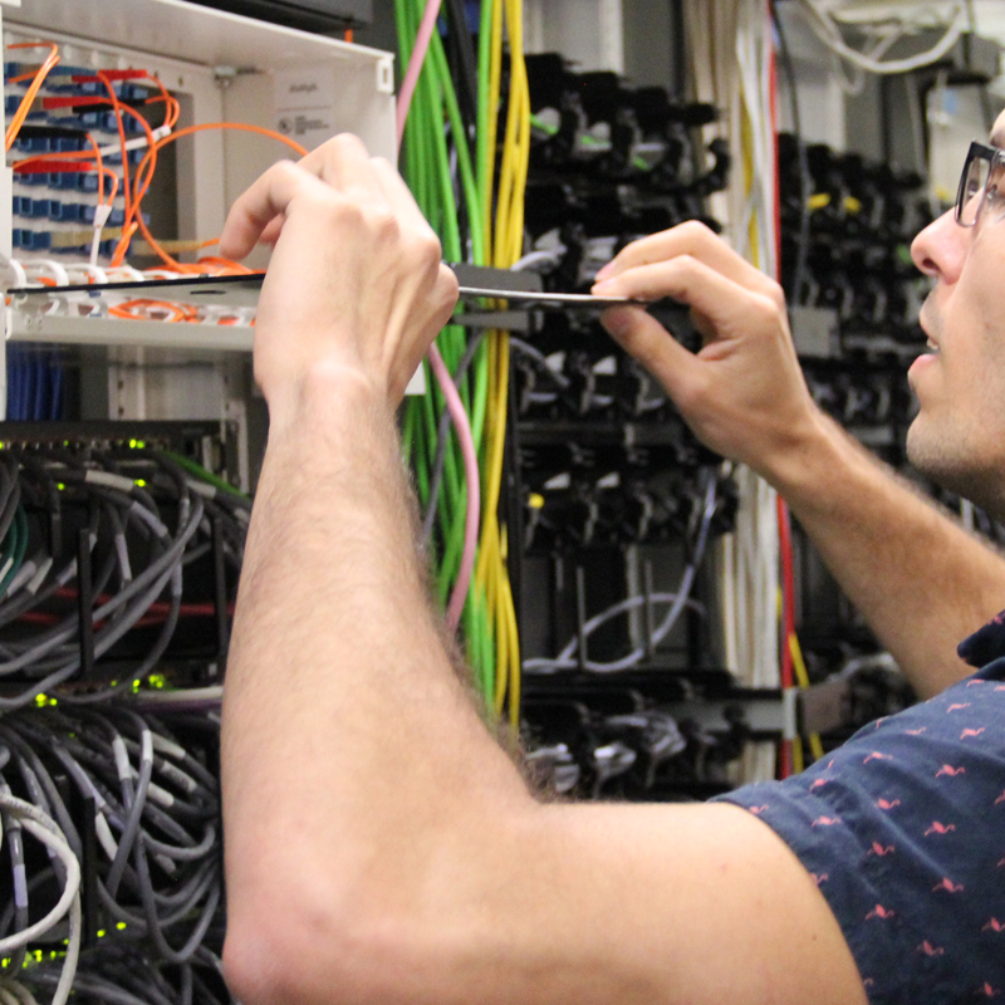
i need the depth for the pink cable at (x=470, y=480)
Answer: 38.9 inches
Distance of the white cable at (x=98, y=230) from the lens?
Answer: 35.1 inches
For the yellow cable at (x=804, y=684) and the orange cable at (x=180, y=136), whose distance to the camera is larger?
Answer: the yellow cable
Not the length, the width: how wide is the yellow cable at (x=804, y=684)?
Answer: 0.2 inches
